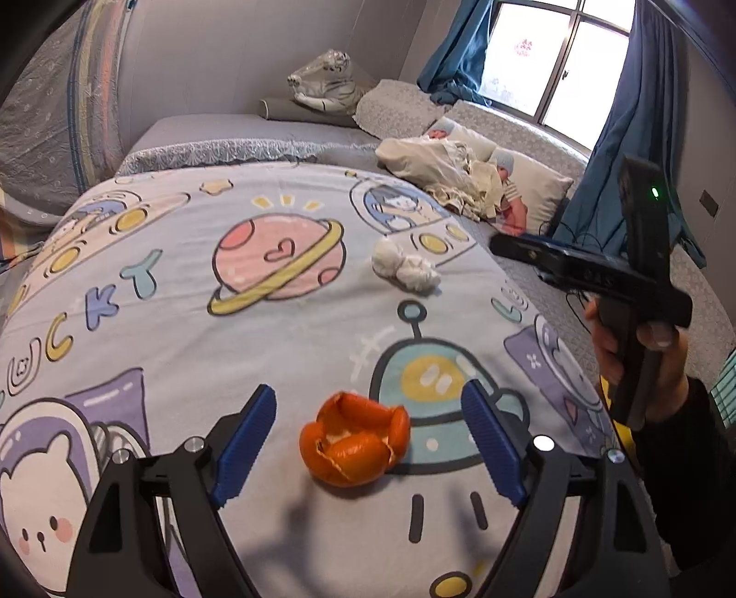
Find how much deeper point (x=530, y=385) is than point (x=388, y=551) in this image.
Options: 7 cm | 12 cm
12 cm
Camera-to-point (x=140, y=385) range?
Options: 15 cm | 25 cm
15 cm
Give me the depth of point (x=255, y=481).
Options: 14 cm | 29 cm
14 cm
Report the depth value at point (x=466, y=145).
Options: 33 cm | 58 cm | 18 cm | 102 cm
102 cm
